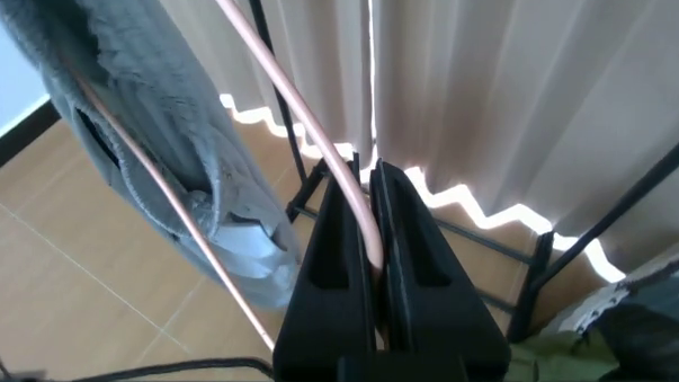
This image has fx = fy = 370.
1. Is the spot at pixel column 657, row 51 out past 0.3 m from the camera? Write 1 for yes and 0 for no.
1
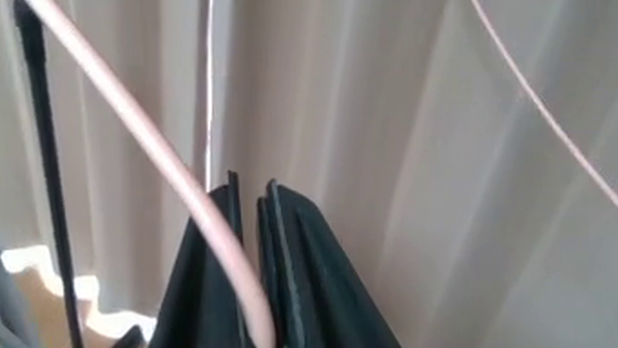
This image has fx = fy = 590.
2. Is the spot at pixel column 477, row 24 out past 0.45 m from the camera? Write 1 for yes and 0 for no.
1
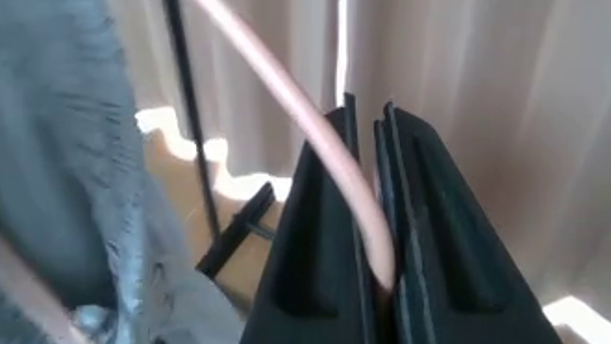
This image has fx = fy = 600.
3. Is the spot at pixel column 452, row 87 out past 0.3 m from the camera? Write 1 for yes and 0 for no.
1
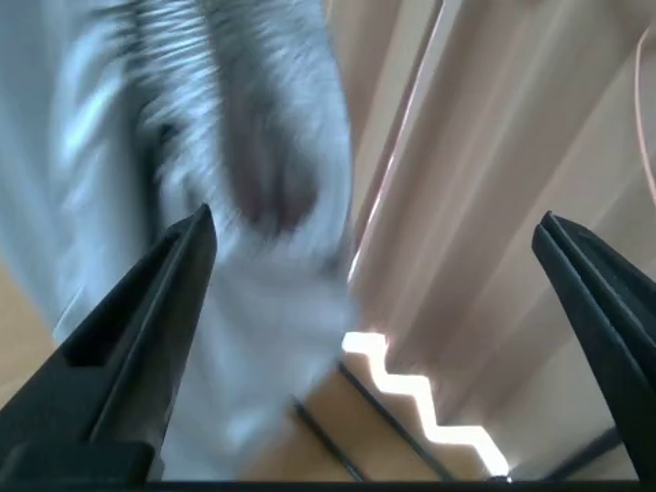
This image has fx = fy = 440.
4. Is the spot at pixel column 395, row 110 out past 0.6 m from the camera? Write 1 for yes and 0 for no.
1
